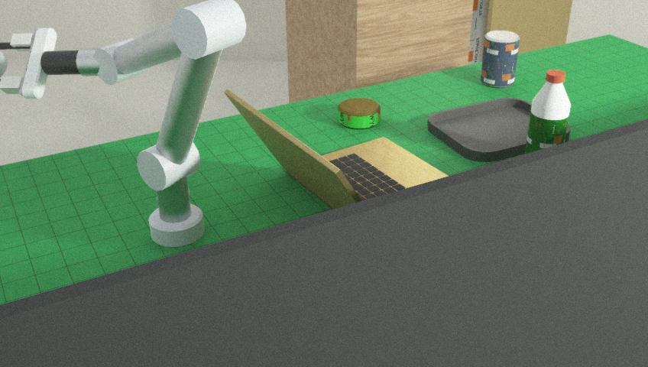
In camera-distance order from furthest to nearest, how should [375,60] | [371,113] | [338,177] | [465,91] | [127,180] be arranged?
[375,60] → [465,91] → [371,113] → [127,180] → [338,177]

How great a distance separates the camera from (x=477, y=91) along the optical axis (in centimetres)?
160.9

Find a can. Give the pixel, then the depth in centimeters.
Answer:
(500, 59), 158.6 centimeters

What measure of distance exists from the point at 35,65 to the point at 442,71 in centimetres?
89.9

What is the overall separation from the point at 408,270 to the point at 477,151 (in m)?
0.522

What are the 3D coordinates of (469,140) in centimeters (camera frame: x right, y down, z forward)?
(27.5, -8.2, 139.3)

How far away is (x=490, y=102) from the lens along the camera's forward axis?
150.7cm

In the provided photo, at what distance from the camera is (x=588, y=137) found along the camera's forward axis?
92.6 cm

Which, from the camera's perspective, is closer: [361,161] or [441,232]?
[441,232]

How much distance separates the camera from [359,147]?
1.350 m

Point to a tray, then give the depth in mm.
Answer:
(485,128), 1436 mm

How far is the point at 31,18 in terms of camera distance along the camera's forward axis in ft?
12.764

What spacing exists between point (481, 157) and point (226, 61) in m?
2.816

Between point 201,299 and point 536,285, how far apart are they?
0.481 metres

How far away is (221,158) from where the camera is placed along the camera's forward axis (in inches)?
52.91

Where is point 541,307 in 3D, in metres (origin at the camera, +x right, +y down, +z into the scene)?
(0.298, 0.170, 1.011)

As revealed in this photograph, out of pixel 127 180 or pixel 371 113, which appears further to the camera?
pixel 371 113

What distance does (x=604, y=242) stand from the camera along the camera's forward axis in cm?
101.5

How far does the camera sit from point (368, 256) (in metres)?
0.809
